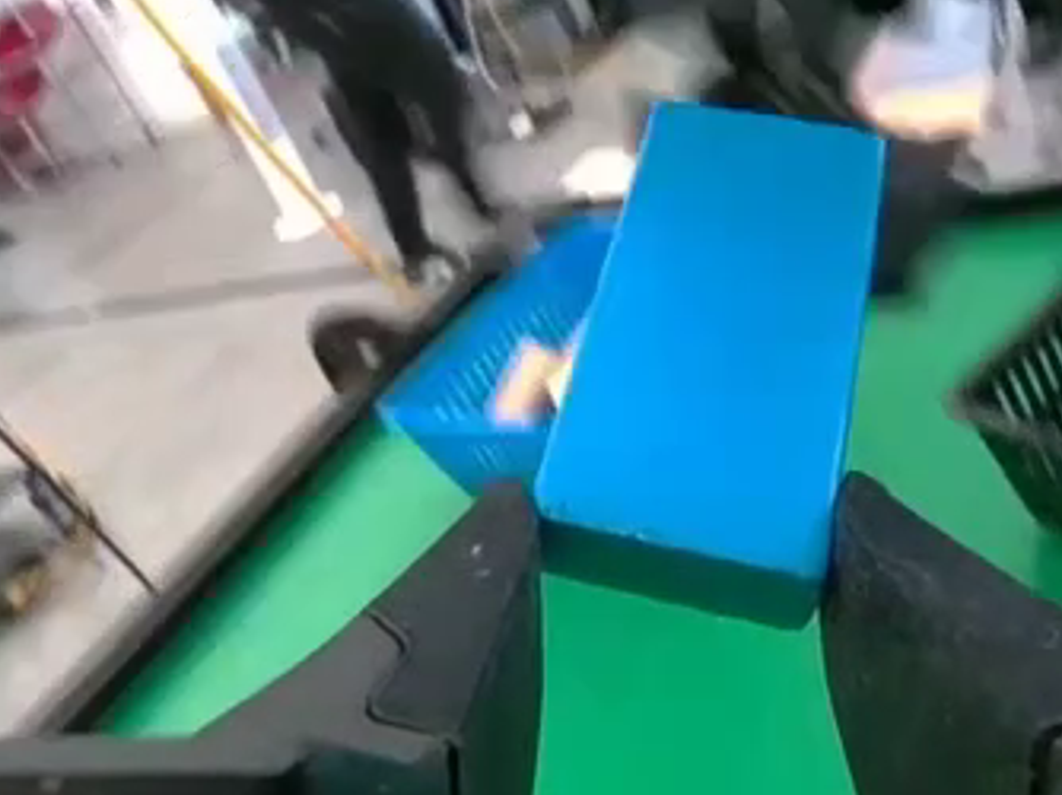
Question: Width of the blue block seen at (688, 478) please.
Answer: I'd put it at 3.0 centimeters.

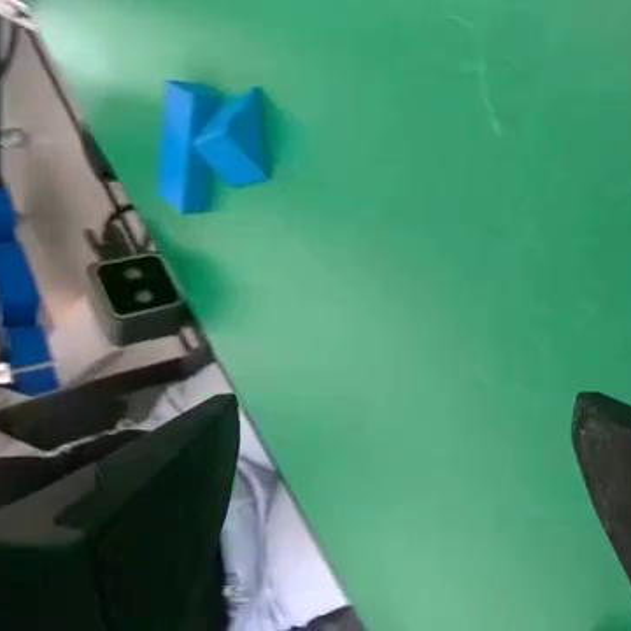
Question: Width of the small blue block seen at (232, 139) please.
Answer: I'd put it at 3.1 centimeters.

